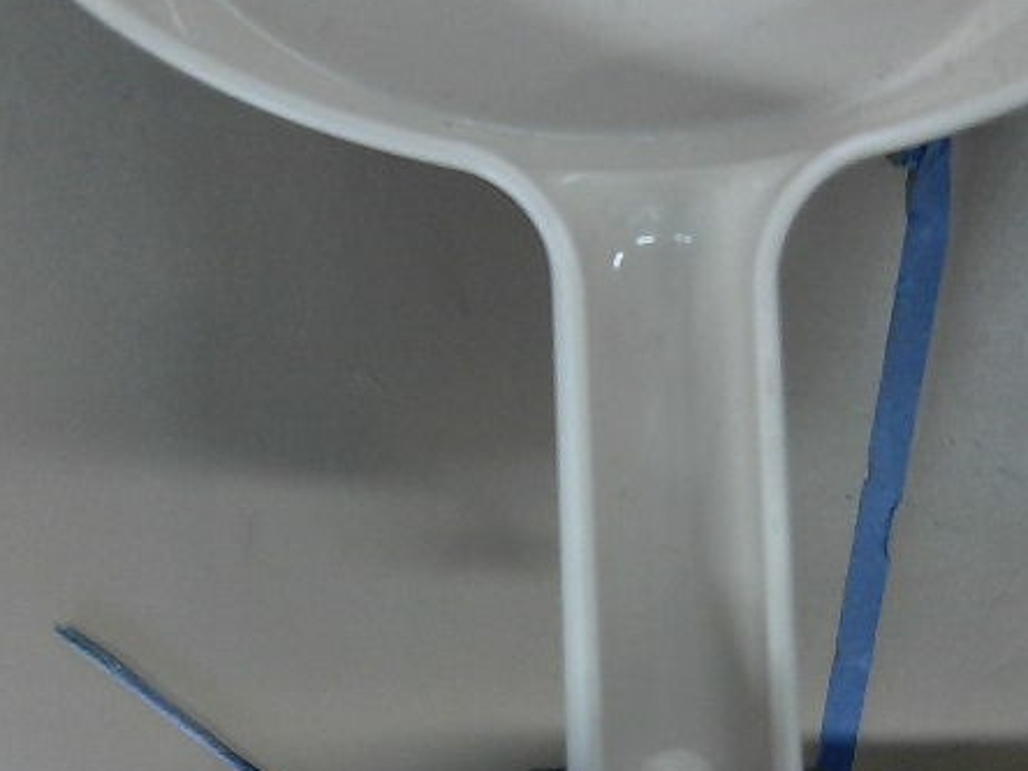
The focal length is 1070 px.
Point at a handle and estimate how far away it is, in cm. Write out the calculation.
Position in the image: (681, 649)
Endpoints: (566, 591), (789, 586)
Apparent size = sqrt((789 - 566)^2 + (591 - 586)^2) = 223 px
Actual size: about 3.1 cm
Depth = focal length * actual size / apparent size = 1070 * 3.1 / 223 = 14.9 cm
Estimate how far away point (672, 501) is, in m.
0.152
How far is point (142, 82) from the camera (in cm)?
22.8
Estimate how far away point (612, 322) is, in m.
0.153
